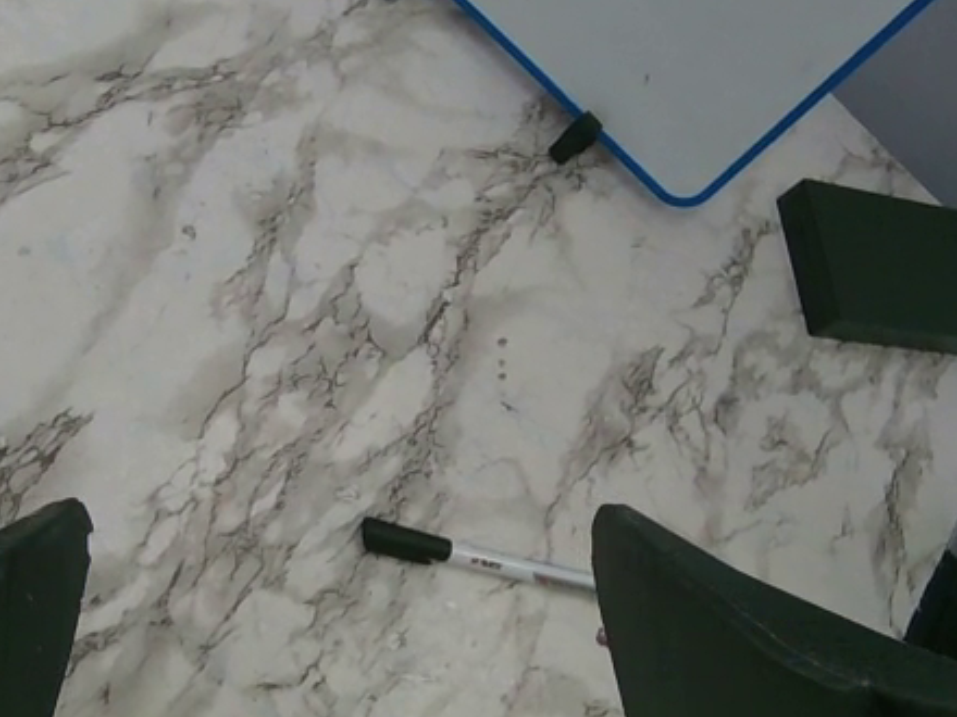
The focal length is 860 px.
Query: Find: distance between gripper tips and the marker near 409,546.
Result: 23.4 cm
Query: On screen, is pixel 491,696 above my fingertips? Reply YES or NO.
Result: NO
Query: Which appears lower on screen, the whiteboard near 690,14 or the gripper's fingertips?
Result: The gripper's fingertips
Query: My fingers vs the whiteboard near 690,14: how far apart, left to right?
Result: Right: 16.9 cm
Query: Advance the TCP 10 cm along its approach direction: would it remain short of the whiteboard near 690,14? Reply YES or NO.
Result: YES
